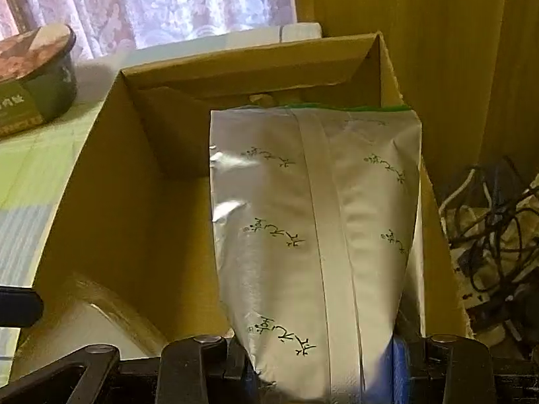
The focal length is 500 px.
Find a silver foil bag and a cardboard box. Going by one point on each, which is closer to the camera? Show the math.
Silver foil bag: at (301, 324), depth ≈ 10.3 cm
Cardboard box: at (133, 222), depth ≈ 36.5 cm
Depths: 10.3 < 36.5
Answer: silver foil bag
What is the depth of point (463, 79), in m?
0.754
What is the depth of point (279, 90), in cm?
38.8
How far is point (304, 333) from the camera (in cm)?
10.3
